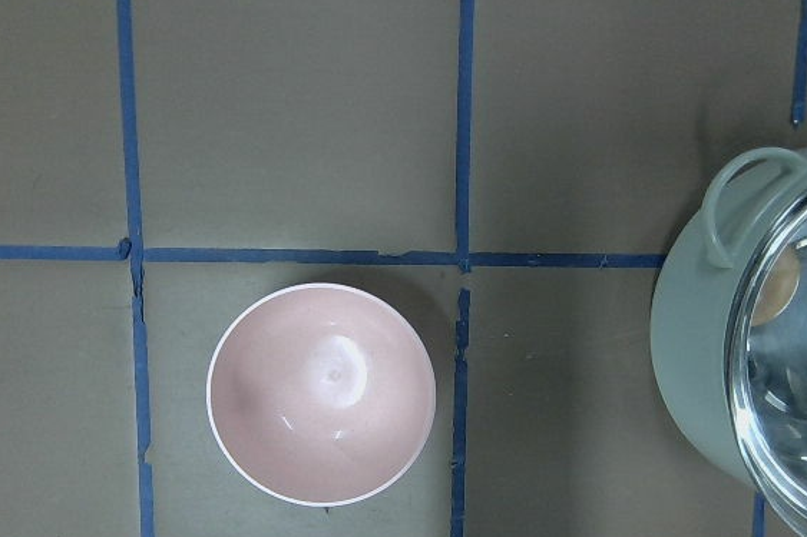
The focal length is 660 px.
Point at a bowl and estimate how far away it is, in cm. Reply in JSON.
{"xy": [323, 380], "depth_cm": 49.1}
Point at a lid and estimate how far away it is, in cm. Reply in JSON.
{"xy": [803, 373], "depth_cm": 47.0}
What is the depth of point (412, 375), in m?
0.469
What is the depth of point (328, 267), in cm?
48.7
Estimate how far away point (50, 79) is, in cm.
46.2
